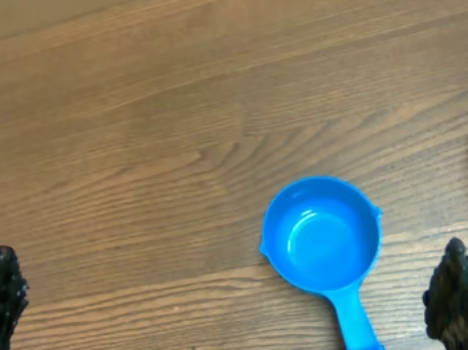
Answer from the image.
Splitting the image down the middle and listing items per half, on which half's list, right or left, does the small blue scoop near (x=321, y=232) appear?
right

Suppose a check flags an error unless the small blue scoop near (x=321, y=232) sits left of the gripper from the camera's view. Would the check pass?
no

